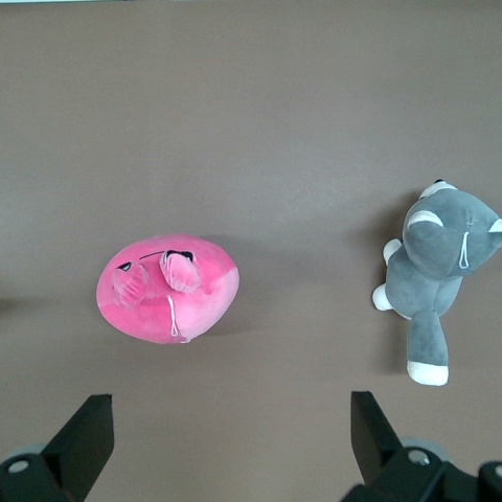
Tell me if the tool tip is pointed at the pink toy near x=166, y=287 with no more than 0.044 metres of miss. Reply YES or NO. NO
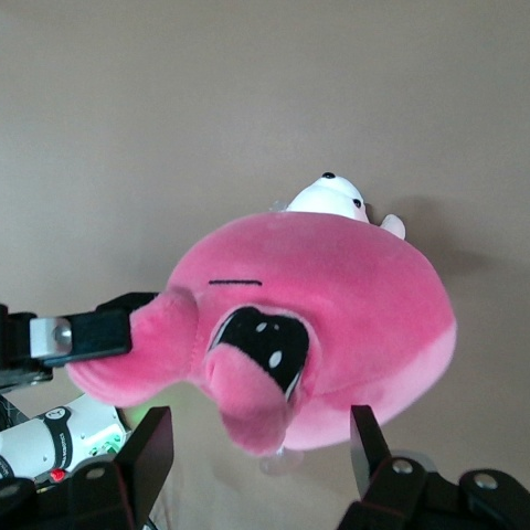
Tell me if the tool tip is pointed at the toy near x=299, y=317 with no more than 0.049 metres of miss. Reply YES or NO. YES
